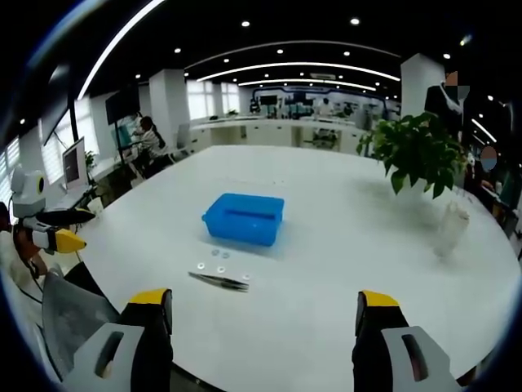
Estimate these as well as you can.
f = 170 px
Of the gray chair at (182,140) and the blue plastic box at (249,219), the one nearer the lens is the blue plastic box.
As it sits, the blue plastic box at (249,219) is 0.047 metres tall.
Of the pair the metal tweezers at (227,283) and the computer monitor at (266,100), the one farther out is the computer monitor.
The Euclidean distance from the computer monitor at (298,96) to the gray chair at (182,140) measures 3.986 metres.
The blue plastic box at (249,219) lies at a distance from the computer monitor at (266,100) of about 5.309 metres.
